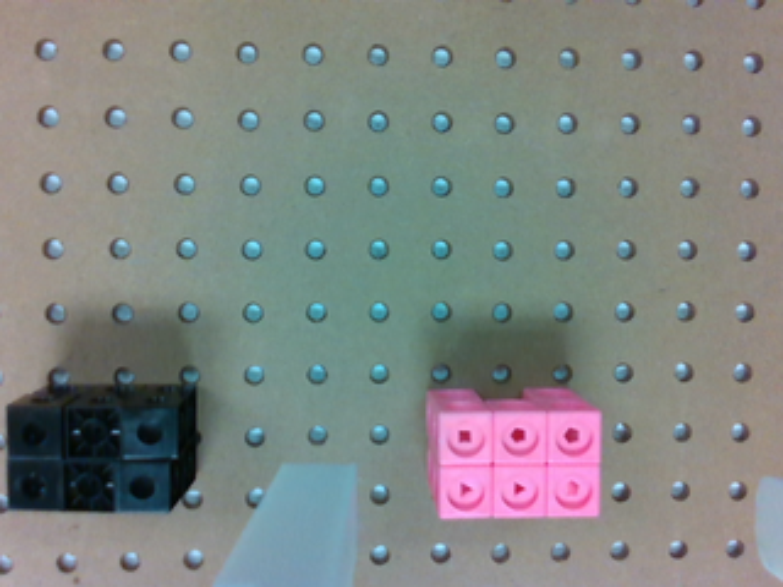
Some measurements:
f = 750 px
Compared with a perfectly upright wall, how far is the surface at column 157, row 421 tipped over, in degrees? 85 deg.
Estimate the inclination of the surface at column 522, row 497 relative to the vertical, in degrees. 89 deg.
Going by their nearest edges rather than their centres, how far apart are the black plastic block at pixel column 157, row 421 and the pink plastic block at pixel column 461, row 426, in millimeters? 89 millimetres.
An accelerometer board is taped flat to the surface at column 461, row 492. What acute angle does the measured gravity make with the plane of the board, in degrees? 87 deg.
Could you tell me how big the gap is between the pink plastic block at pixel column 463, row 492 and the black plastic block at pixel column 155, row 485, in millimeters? 92 millimetres.
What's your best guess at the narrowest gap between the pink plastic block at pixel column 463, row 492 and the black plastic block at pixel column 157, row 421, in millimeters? 90 millimetres.
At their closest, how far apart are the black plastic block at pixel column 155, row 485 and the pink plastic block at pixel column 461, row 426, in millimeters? 90 millimetres.
